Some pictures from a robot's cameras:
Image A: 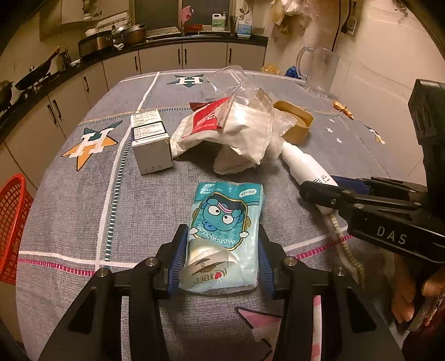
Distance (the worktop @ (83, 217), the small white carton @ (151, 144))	10 cm.
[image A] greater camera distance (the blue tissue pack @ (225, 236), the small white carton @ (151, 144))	The small white carton.
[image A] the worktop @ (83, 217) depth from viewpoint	12 cm.
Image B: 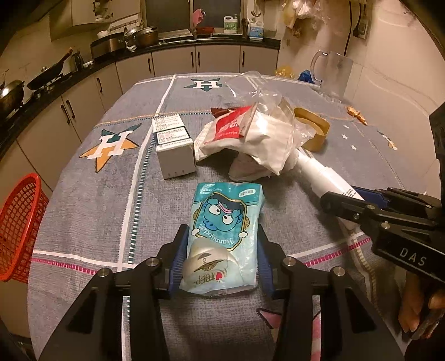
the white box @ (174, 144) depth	15 cm.
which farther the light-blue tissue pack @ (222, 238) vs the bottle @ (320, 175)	The bottle.
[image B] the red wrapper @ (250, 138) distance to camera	13 cm.
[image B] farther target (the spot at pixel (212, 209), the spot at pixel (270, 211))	The spot at pixel (270, 211).
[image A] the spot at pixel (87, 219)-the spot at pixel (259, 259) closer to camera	The spot at pixel (259, 259).
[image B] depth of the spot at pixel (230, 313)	9 cm.
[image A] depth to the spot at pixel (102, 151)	18 cm.
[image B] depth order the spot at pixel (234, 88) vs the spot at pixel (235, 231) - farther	The spot at pixel (234, 88).
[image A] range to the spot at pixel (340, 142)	24 cm.
